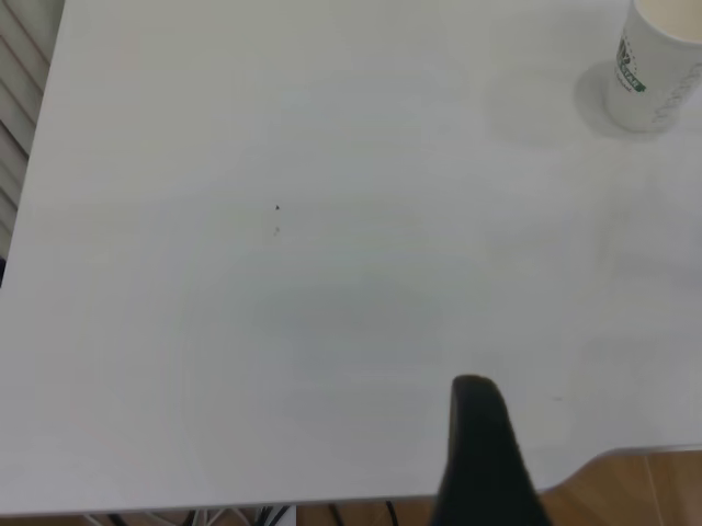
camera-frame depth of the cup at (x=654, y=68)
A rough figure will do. about 50 cm
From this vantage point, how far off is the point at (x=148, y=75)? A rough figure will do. about 62 cm
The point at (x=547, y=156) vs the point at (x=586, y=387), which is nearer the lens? the point at (x=586, y=387)
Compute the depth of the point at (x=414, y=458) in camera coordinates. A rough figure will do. about 46 cm
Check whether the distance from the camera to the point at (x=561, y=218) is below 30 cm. no
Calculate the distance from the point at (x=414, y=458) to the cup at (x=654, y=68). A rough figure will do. about 33 cm
